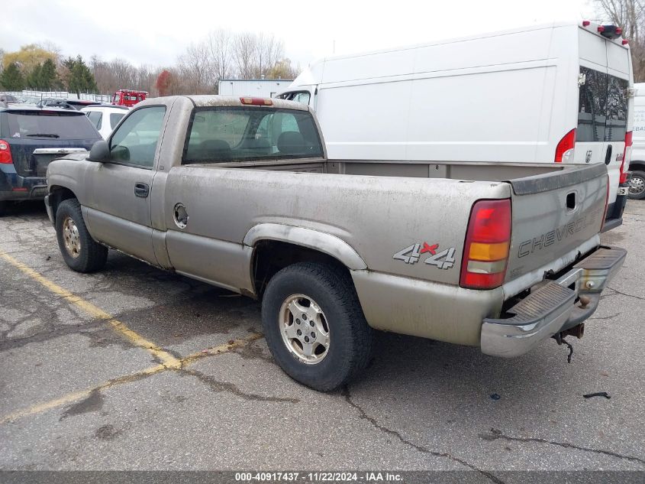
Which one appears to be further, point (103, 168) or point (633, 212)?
point (633, 212)

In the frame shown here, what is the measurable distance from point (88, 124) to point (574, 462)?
8801 mm

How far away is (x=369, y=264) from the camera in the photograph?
2.73 meters

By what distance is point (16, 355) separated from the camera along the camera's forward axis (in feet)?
11.9

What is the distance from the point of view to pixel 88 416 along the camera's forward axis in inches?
114

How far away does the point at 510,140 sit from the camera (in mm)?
6398

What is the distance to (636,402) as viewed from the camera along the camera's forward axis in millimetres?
3066

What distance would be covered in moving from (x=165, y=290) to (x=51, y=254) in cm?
224

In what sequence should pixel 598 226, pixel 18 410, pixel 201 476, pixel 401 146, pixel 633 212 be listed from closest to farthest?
pixel 201 476 < pixel 18 410 < pixel 598 226 < pixel 401 146 < pixel 633 212

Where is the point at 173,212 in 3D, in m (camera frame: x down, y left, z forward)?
(-0.23, 1.13, 3.83)

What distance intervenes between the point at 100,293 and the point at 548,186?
4.14m

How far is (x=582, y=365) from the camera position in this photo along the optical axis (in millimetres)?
3549

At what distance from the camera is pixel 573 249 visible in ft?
10.7

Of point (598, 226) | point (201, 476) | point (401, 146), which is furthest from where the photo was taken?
point (401, 146)

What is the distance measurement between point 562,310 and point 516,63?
178 inches

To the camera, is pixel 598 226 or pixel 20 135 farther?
pixel 20 135

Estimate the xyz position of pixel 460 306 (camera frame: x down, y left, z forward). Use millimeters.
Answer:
(311, -670, 2459)

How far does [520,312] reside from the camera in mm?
2533

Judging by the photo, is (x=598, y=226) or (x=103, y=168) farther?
(x=103, y=168)

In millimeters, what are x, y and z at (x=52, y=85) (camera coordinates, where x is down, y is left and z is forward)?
(-22136, 38225, 71750)

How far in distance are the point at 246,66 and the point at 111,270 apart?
2151 inches

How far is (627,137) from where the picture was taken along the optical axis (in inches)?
283

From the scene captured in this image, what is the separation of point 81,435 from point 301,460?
1197 mm
